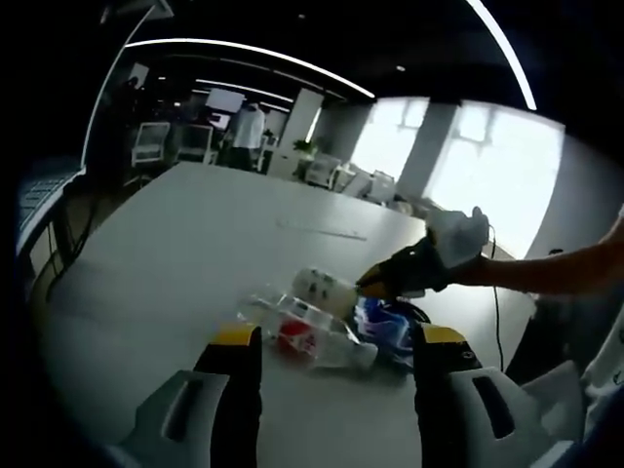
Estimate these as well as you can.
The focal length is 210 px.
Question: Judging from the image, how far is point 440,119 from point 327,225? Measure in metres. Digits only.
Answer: 3.04

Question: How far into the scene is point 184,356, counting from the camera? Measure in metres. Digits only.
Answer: 0.15

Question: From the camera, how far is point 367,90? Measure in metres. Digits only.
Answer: 3.55

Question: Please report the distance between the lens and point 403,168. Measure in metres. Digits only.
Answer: 3.08

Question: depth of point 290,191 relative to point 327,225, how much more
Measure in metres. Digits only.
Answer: 0.23

